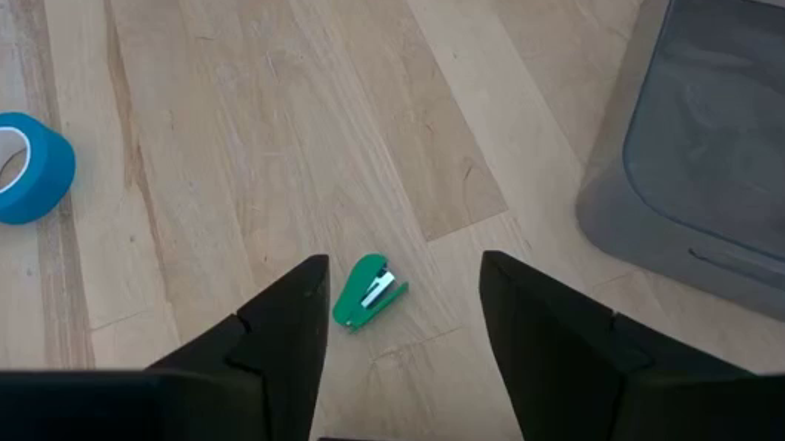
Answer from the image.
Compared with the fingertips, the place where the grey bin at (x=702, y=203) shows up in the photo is higher.
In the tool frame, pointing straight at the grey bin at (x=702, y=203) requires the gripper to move down.
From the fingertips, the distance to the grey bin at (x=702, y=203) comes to 216 mm.
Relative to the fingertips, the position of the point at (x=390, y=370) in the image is lower.
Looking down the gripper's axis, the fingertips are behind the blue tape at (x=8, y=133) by 178 mm.
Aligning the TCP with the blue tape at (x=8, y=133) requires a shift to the left.
